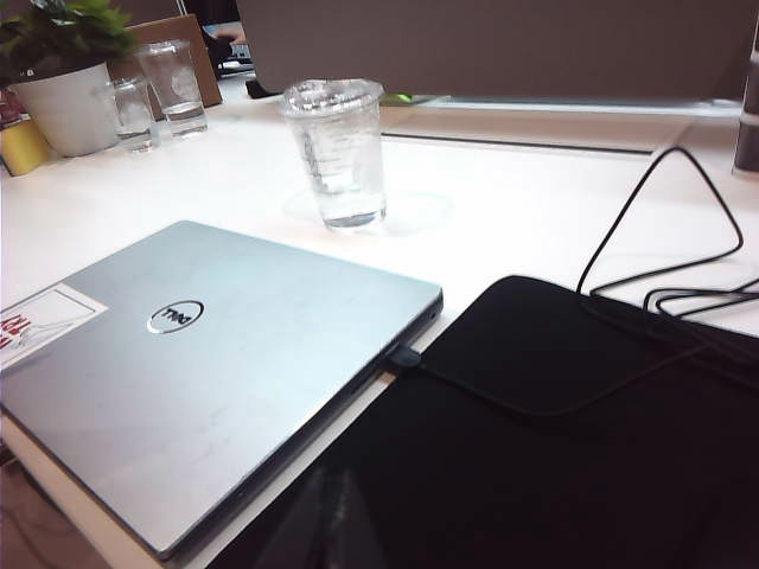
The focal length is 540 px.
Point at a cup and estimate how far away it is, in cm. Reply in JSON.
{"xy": [333, 115], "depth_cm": 44.6}
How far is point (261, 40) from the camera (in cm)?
101.8
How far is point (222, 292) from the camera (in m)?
0.412
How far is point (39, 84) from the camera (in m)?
0.865
